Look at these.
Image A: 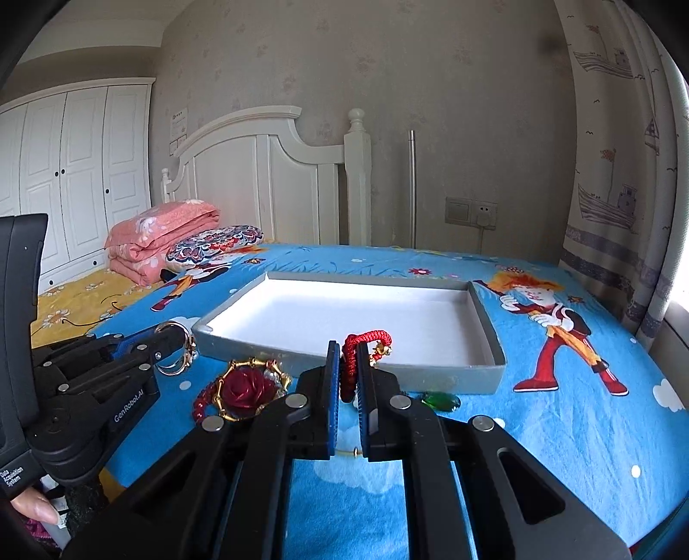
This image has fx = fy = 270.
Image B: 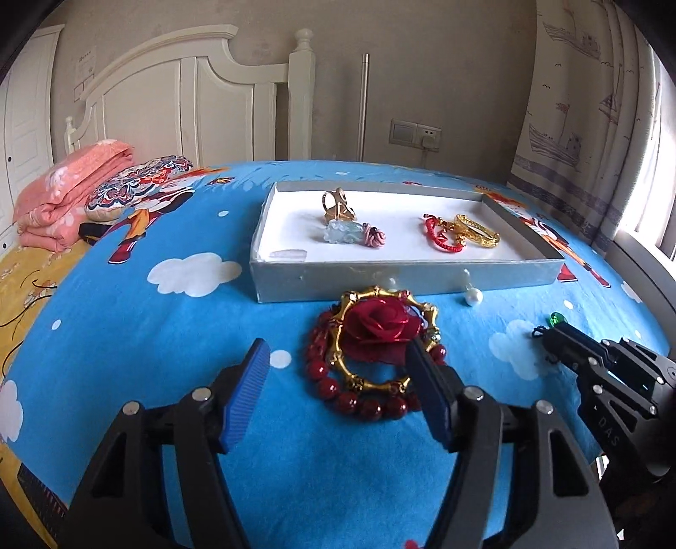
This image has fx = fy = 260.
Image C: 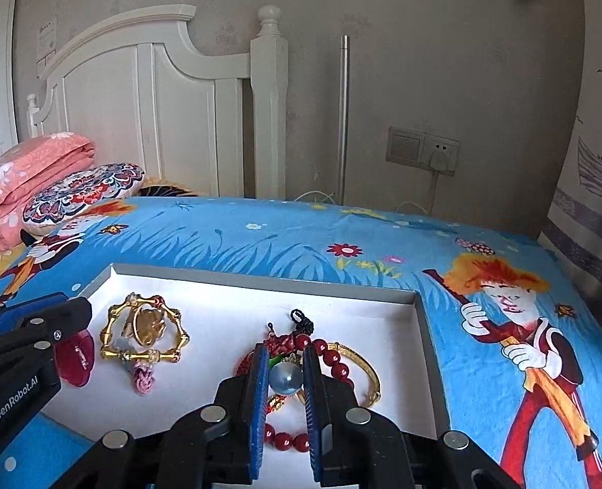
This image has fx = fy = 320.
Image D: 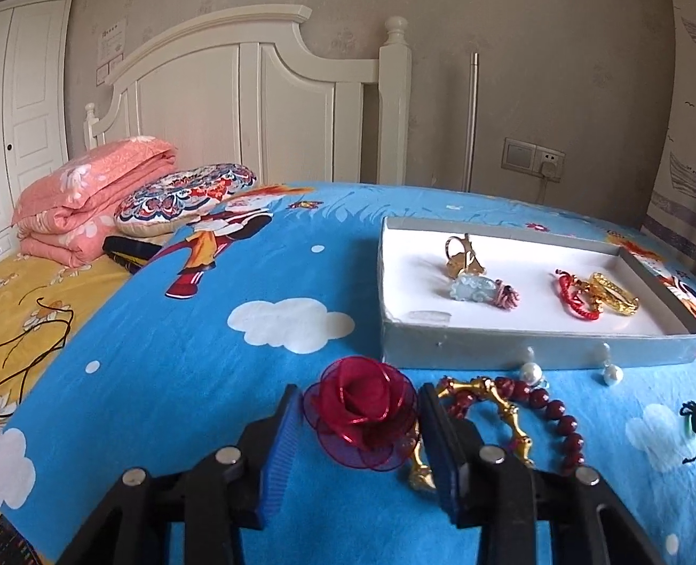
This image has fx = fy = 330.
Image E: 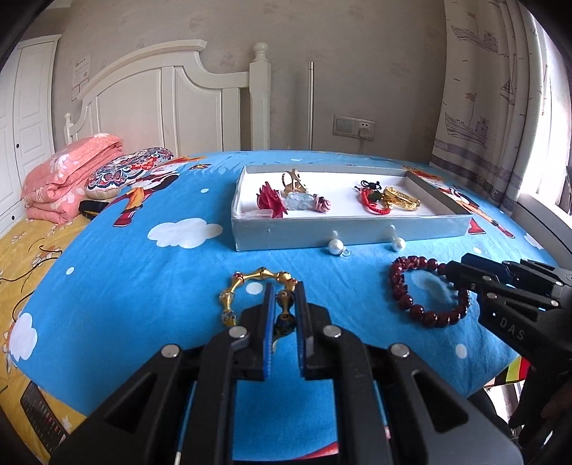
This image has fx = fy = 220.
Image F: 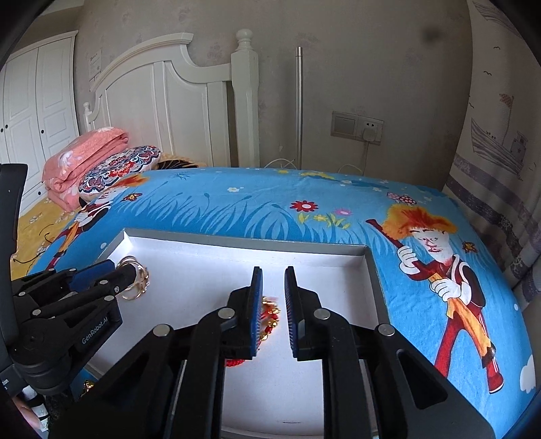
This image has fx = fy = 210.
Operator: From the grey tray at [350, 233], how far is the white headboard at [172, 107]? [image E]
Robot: They're about 40.3 in apart.
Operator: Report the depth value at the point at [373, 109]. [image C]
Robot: The point at [373, 109] sits about 28.1 in away.
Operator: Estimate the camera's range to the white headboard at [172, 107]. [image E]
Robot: Close to 31.4 in.
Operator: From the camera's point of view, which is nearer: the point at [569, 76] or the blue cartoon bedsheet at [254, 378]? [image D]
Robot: The blue cartoon bedsheet at [254, 378] is nearer the lens.
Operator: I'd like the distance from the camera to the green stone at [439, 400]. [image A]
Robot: Approximately 7.2 in.
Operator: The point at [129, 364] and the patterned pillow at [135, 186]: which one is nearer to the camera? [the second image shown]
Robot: I'd say the point at [129, 364].
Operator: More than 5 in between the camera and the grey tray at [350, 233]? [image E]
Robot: yes
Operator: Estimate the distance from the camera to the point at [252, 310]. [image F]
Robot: About 3.2 in from the camera.
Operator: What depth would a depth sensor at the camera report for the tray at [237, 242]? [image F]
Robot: I'd say 8.3 in.
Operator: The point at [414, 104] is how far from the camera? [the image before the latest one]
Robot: Maybe 27.7 in.
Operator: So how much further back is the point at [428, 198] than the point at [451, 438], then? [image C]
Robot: Approximately 27.1 in.
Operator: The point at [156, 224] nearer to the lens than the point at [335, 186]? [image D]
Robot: no
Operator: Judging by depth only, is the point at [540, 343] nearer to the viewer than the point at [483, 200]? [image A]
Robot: yes
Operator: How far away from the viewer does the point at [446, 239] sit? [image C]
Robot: About 16.4 in.
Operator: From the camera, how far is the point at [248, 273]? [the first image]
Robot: That's 18.7 in.
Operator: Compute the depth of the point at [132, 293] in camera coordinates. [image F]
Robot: Roughly 6.9 in.
